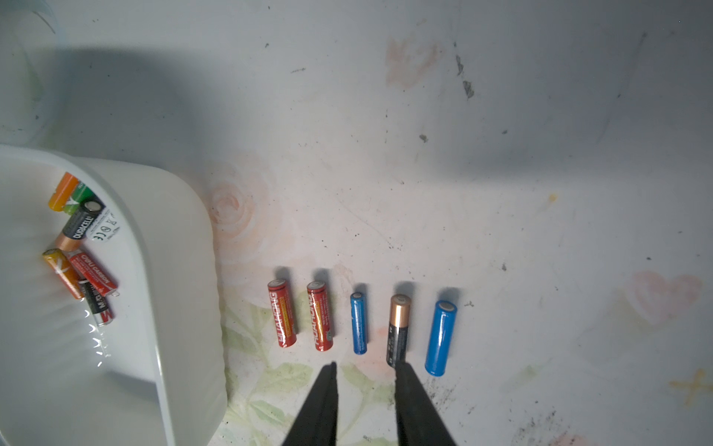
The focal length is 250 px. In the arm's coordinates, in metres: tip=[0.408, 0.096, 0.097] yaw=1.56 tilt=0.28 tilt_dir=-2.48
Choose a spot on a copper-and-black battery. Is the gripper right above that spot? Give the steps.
Copper-and-black battery: at (400, 327)
Going straight down, the gripper lands at: (380, 274)
Error right in the picture ≈ 0.015 m
Error up in the picture ≈ -0.030 m
Picture right, in the arm's axes = (cos(yaw), sin(yaw)) = (cos(1.56), sin(1.56)) = (0.011, 1.000)
Picture up, in the arm's axes = (-sin(yaw), cos(yaw)) = (-1.000, 0.011)
Move = error right · picture right + error up · picture up = 0.015 · (0.011, 1.000) + (-0.030) · (-1.000, 0.011) = (0.030, 0.015) m
Goal = tip + move = (0.408, 0.096) + (0.030, 0.015) = (0.438, 0.111) m
Distance to move = √(0.030² + 0.015²) = 0.034 m
Lined up (within 0.02 m)? 0.034 ≥ 0.02, so no
